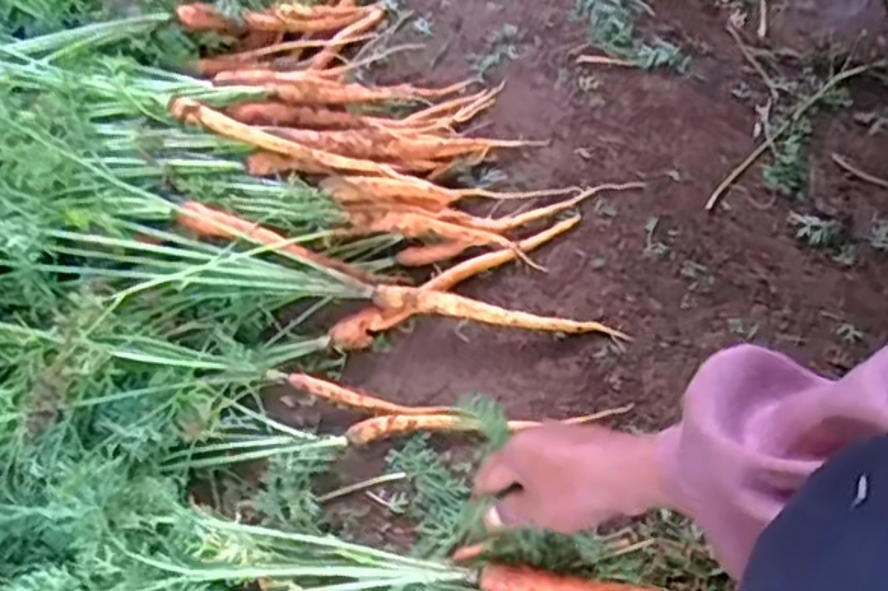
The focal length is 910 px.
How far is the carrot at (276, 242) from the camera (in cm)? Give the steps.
Edges: (176, 218), (381, 285)
True span ≈ 17.5 cm
Span in the image = √((381 − 176)² + (285 − 218)²) = 216 px
Distance from the camera = focal length × true span / span in the image = 910 × 17.5 / 216 = 73.7 cm
